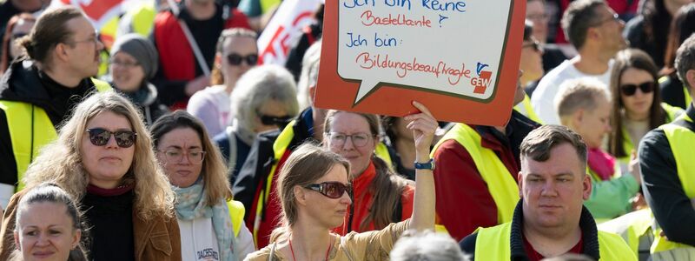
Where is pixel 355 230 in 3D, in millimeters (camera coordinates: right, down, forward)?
(39, 473, 12516)

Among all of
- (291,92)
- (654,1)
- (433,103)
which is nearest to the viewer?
(433,103)

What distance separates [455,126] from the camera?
12902mm

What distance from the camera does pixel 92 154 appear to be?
11.4 m

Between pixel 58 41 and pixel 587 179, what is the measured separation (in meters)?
3.67

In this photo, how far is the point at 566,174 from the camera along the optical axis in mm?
10985

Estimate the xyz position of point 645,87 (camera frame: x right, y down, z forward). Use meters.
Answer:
(1.87, -0.27, 16.48)

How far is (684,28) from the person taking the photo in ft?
62.0

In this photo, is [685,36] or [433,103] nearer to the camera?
[433,103]

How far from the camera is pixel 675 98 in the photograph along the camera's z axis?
17.9 metres

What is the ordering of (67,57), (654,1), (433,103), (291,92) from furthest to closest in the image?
(654,1) → (291,92) → (67,57) → (433,103)

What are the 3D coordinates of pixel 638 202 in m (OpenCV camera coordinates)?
(1.65, 0.40, 14.86)

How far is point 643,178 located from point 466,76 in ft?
6.27

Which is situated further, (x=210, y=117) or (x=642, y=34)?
(x=642, y=34)

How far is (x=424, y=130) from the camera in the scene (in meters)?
10.9

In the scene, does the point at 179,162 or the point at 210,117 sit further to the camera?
the point at 210,117

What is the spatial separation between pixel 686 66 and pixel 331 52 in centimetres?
288

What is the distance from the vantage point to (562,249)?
1092 centimetres

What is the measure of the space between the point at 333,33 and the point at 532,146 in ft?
3.15

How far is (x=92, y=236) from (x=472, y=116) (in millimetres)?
1688

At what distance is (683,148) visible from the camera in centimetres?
1258

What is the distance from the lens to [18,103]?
13162 millimetres

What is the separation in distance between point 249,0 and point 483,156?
11.9 metres
